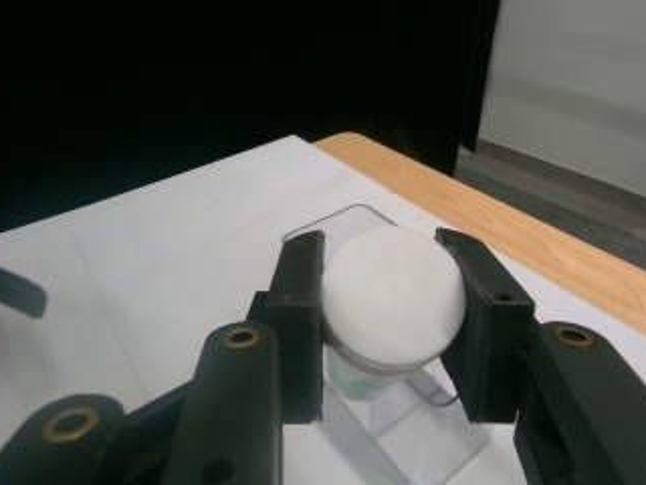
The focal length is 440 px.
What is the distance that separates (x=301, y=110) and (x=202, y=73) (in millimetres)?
277

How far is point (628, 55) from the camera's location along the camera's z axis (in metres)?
1.33

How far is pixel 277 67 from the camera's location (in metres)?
0.98

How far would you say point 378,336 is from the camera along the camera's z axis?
81 millimetres

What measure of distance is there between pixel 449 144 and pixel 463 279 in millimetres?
1471

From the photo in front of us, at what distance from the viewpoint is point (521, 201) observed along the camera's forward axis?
1.62 meters

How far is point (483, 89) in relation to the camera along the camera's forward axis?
5.906 ft

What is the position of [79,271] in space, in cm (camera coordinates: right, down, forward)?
(-21.9, 2.6, 40.3)

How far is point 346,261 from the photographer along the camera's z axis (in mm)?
89

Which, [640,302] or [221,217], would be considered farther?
[221,217]

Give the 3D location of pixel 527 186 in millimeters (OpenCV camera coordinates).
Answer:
(807, -219, 1693)

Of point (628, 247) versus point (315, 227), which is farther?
point (628, 247)

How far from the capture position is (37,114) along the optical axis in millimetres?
718

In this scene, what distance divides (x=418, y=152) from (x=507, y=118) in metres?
0.58

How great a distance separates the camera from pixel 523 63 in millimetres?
1620

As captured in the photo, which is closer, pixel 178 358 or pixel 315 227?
pixel 315 227

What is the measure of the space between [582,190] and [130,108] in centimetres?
155.9

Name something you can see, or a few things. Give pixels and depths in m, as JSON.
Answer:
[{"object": "white-capped bottle", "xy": [392, 294], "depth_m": 0.085}]
